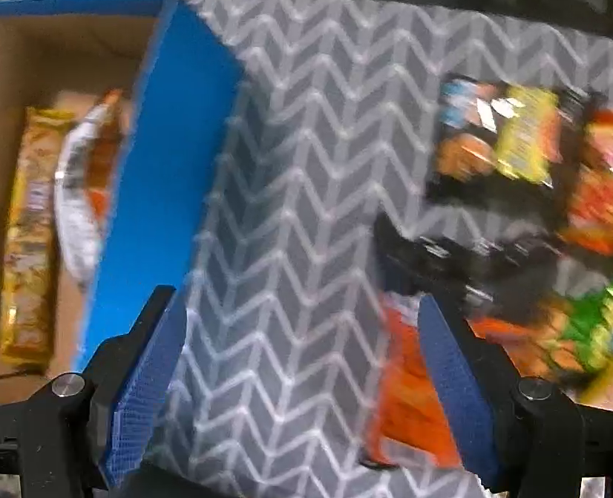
1. How far are the grey chevron-patterned tablecloth near (319, 162) and the spot at (318, 208) from each other? A rough figure will do. Tell me briefly.
Roughly 3cm.
2. Please tell me the depth of the spot at (31, 371) as seen from the camera. A rough figure will do. Tell me briefly.
It's 33cm away.
3. What depth would a depth sensor at the camera report for the grey chevron-patterned tablecloth near (319, 162)? A rough figure will do. Tell me briefly.
The grey chevron-patterned tablecloth near (319, 162) sits about 30cm away.
4. Is it more than 48cm from the camera to the spot at (525, 373)? Return a boolean.
false
5. Give me the difference in range between the spot at (316, 335) and the spot at (97, 410), the first being farther. A rough figure will do. Tell me briefly.
The spot at (316, 335) sits 22cm further back.
6. Determine whether the spot at (572, 338) is located at a distance greater than 50cm from the camera. Return a boolean.
false
7. What distance is the spot at (378, 59) from the camera at? A rough figure will do. Tell me briefly.
About 29cm.
8. what depth is the spot at (318, 208) at
A rough figure will do. Tell me briefly.
Approximately 30cm.
